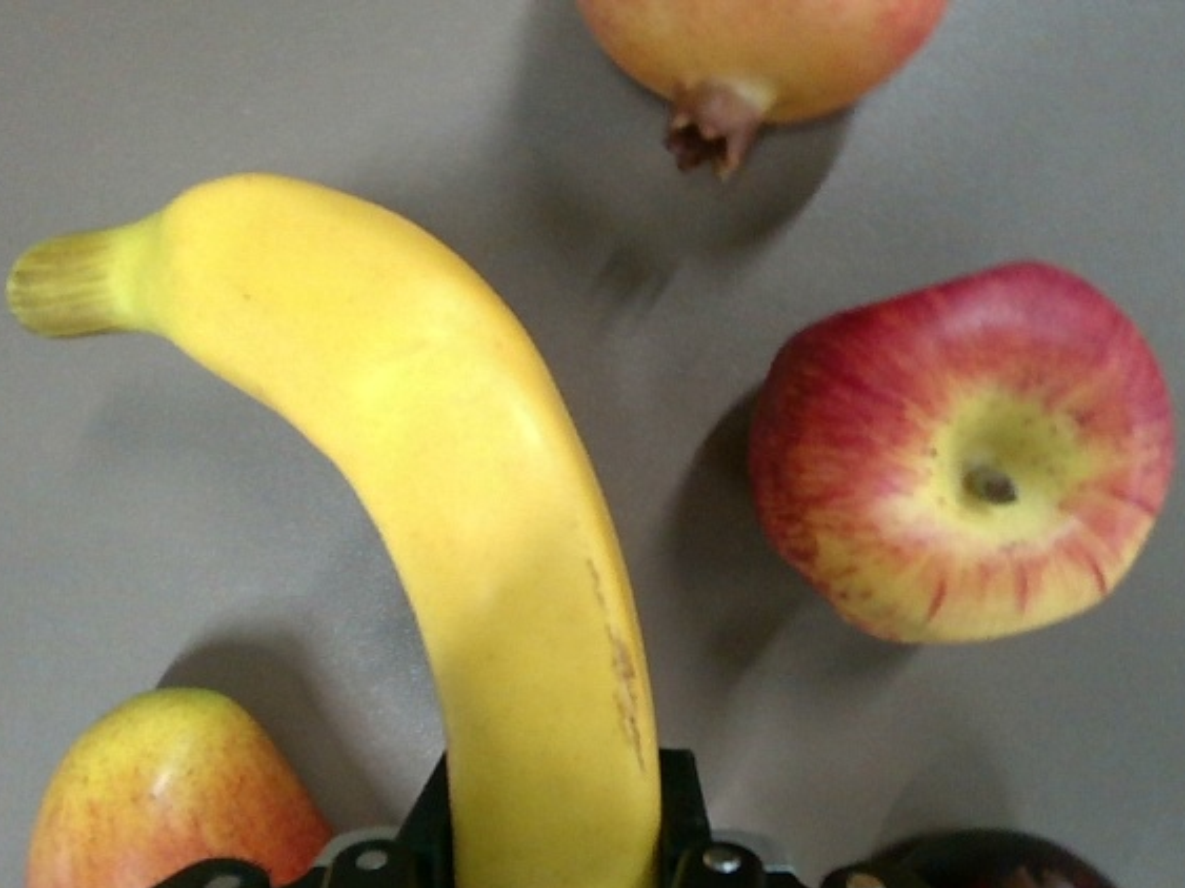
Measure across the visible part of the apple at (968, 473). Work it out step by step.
Real span ≈ 5.8 cm
Edge pixels: (915, 290), (1015, 631)
Span in the image = √((1015 − 915)² + (631 − 290)²) = 355 px
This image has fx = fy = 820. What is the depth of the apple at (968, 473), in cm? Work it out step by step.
Depth = focal length × real span ÷ span in the image = 820 × 5.8 ÷ 355 = 13.4 cm
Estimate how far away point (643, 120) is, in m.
0.183
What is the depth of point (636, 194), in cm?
18.6
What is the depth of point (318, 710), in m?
0.204
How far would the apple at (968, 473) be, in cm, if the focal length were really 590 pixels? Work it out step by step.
Depth = focal length × real span ÷ span in the image = 590 × 5.8 ÷ 355 = 9.6 cm
